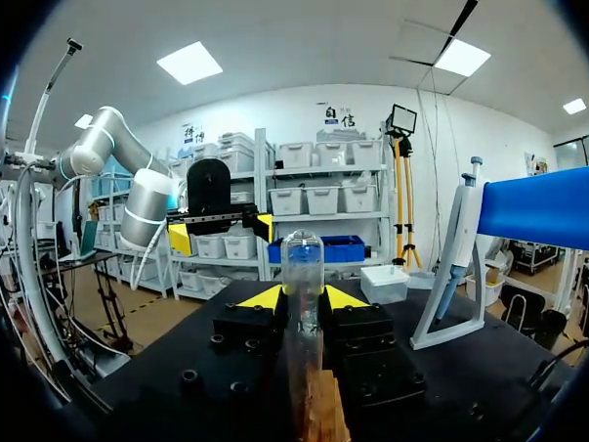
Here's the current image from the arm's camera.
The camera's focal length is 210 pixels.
Work out how far pixel <366, 197> is from the camera's viewpoint. Give it in meters. Answer in a sentence. -> I'd say 1.67 m.
Work out how far pixel <250, 52> is from the camera's viewpoint. Give it in meters. Answer in a sentence. -> I'd say 1.57 m.
Work out how far pixel <441, 222> is from the camera's viewpoint. Give it in meters. Answer in a sentence. -> I'd say 2.10 m.
Work out how far pixel <477, 276> is from the camera's viewpoint. Give it in meters. Answer in a sentence. -> I'd say 0.24 m.
Work out how far pixel <417, 141> is from the camera's viewpoint. Give it in meters. Answer in a sentence. -> I'd say 2.11 m.
